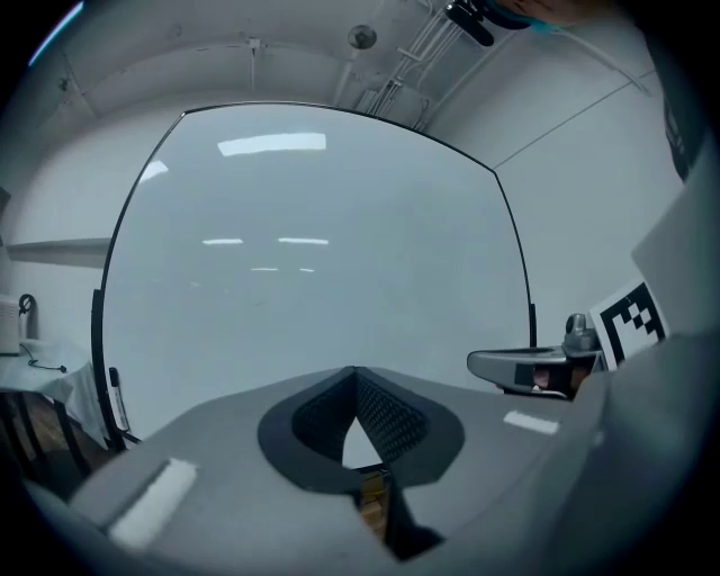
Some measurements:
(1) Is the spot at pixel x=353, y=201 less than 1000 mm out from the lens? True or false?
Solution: True.
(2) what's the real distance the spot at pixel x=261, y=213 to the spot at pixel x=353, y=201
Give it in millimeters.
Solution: Around 262 mm.
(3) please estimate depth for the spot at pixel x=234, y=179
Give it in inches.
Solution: Around 14.0 in.
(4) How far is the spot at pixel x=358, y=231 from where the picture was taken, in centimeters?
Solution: Around 47.1 cm.
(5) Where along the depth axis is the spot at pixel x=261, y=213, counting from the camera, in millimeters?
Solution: Around 378 mm.
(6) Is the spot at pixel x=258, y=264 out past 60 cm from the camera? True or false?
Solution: False.
